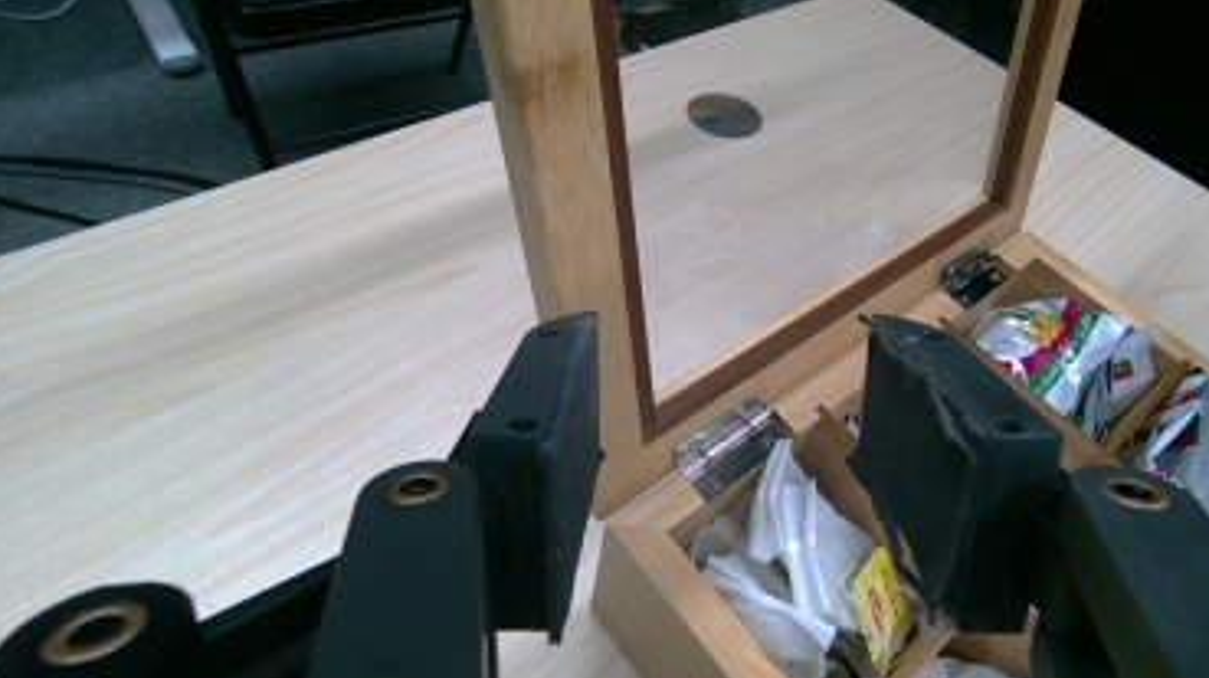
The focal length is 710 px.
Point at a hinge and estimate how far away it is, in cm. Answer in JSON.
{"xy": [725, 450], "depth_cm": 21.7}
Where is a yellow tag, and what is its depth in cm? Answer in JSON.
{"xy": [879, 604], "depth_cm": 20.7}
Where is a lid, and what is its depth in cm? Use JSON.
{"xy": [758, 168], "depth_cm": 19.5}
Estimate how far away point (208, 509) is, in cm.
25.6
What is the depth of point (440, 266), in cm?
34.4
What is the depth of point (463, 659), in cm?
5.0
